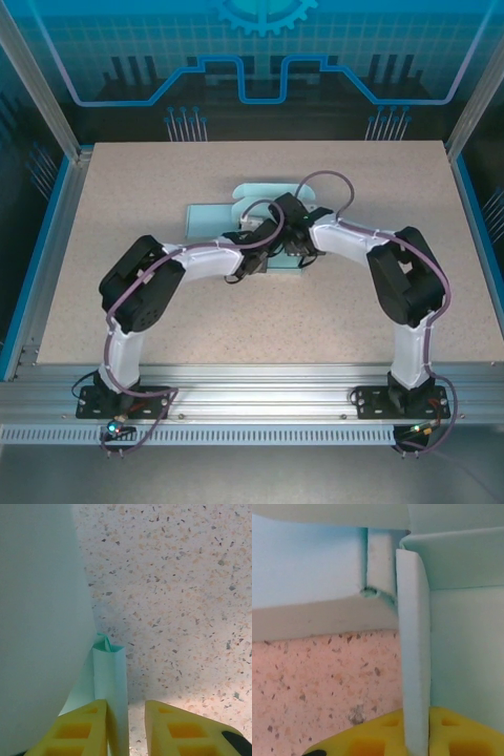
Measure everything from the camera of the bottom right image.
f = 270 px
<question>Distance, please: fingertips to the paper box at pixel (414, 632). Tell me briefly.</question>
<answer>The gap is 3.9 cm.</answer>
